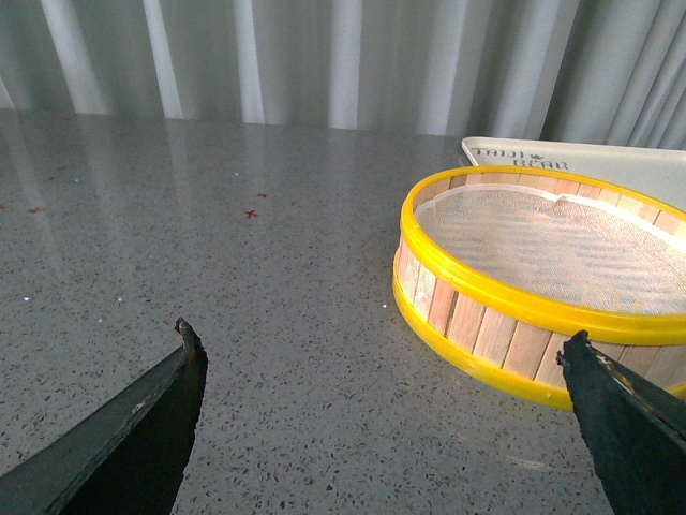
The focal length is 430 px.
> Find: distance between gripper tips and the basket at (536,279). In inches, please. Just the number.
9.5
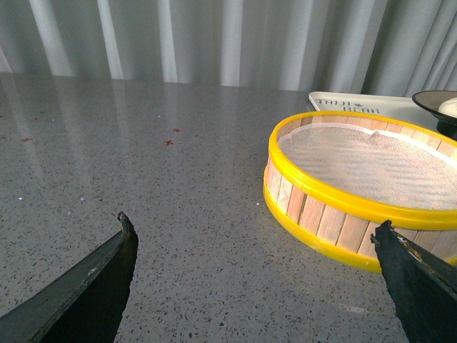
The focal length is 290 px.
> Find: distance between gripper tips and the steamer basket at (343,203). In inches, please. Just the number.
5.8
